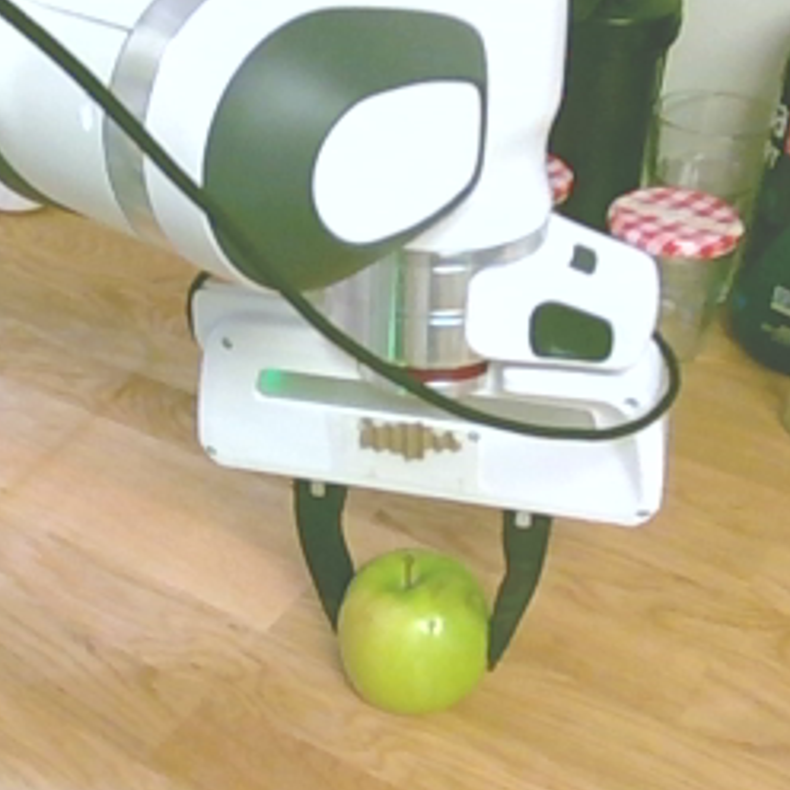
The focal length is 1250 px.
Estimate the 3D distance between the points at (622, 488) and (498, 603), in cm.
8.9
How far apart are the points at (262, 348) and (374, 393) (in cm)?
5.0
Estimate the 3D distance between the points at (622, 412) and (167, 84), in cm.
22.0
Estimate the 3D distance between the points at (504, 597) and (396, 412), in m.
0.10
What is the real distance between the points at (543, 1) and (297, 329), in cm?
15.9
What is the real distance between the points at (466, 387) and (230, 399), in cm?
10.3
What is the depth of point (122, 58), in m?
0.38
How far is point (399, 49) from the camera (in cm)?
35.8
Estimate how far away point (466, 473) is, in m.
0.52
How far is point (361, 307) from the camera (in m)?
0.47
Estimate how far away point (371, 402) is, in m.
0.52
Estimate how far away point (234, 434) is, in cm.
54.6
